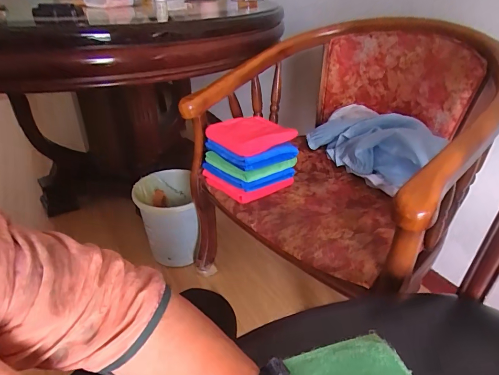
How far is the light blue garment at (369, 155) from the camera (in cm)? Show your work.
Opposite edges: (307, 135), (447, 142)
Physical span ≈ 36.4 cm
Span in the image = sqrt((447 - 307)^2 + (142 - 135)^2) = 140 px
Focal length ≈ 340 px
Distance = focal length * physical span / span in the image = 340 * 36.4 / 140 = 88.4 cm
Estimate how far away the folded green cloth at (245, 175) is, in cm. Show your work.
Opposite edges: (205, 158), (295, 164)
Physical span ≈ 22.6 cm
Span in the image = sqrt((295 - 205)^2 + (164 - 158)^2) = 90 px
Distance = focal length * physical span / span in the image = 340 * 22.6 / 90 = 85.4 cm
